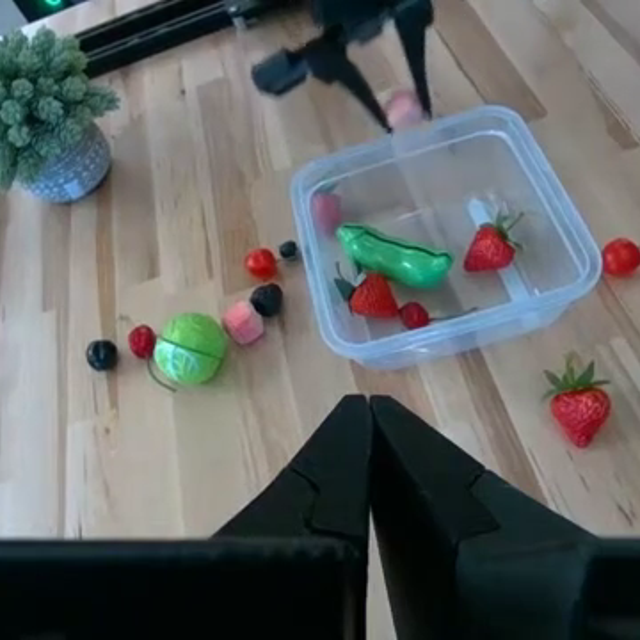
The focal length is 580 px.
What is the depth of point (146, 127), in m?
0.61
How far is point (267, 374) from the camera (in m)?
0.42
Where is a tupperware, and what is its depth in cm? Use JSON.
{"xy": [546, 212], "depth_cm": 37.9}
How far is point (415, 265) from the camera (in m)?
0.41
